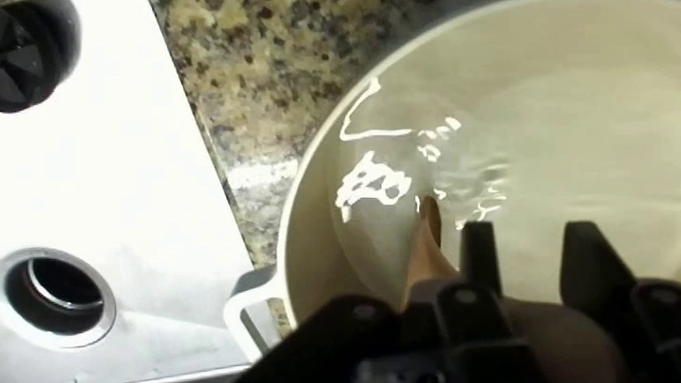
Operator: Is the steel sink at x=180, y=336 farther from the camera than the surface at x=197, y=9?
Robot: yes
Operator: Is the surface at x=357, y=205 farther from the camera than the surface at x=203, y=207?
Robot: no
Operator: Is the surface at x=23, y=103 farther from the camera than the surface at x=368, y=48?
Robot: yes
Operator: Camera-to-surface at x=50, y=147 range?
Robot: 59 centimetres
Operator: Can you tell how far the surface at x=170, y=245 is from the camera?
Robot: 62 centimetres
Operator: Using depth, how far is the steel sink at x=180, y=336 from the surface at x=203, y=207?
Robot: 15 centimetres
